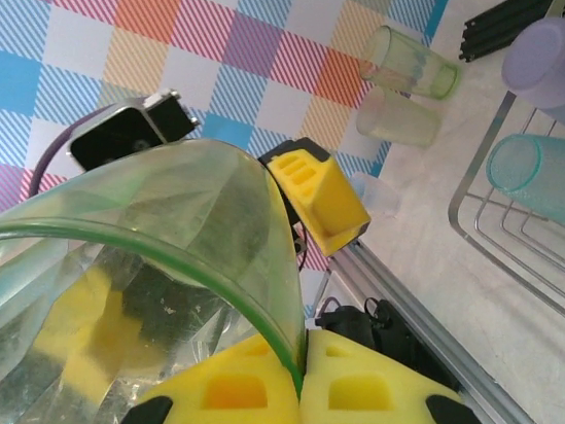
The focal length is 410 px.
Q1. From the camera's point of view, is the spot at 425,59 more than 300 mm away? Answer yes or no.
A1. yes

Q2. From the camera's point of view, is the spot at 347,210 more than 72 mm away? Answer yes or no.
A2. yes

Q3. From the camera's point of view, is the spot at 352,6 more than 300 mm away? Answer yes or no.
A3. yes

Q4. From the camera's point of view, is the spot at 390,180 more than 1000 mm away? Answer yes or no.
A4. no

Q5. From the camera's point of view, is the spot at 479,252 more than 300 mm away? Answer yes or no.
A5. yes

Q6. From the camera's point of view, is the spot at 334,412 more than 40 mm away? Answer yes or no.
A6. yes

